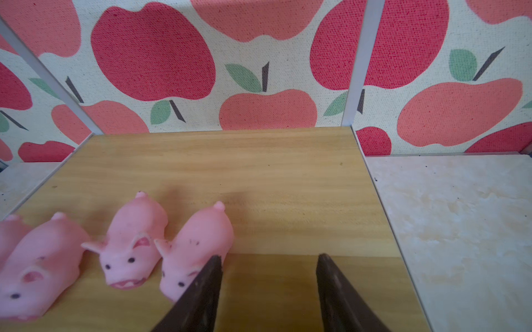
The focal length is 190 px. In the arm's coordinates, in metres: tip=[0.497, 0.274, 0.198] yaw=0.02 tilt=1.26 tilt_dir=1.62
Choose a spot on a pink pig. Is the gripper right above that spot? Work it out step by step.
Pink pig: at (130, 256)
Where the gripper would land: (269, 275)
Offset right in the image ≈ -0.072 m
Offset up in the image ≈ 0.004 m
Image right, in the arm's axes = (cos(yaw), sin(yaw)) = (cos(0.02), sin(0.02)) = (1.000, 0.020)
Image up, in the arm's axes = (-sin(yaw), cos(yaw)) = (-0.020, 1.000)
Move = offset right * image right + offset up * image up = -0.072 * (1.000, 0.020) + 0.004 * (-0.020, 1.000) = (-0.072, 0.003) m
Goal = tip + move = (0.497, 0.274) + (-0.072, 0.003) = (0.425, 0.277) m
Length of the move = sqrt((-0.072)^2 + 0.003^2) = 0.072 m
Lined up (within 0.02 m)? 0.072 >= 0.02, so no
